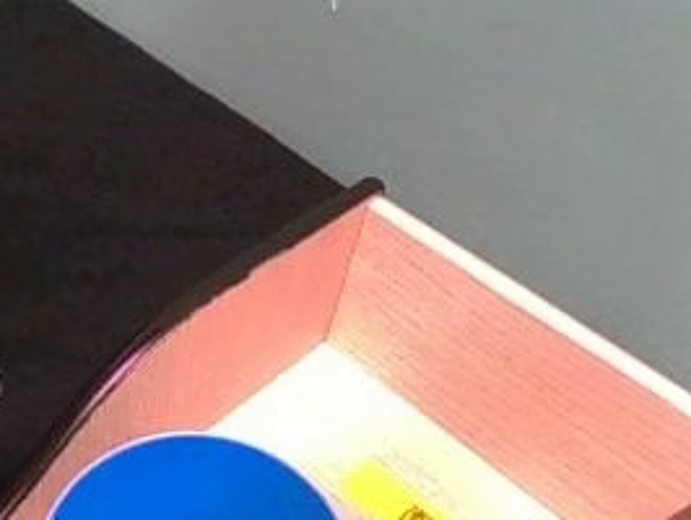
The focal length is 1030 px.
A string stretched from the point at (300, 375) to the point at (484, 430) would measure 51 mm.
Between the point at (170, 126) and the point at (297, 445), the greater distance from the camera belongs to the point at (170, 126).
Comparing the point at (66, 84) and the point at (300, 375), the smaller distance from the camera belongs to the point at (300, 375).
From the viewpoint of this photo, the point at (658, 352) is 446 mm away.
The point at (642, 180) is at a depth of 414 mm.
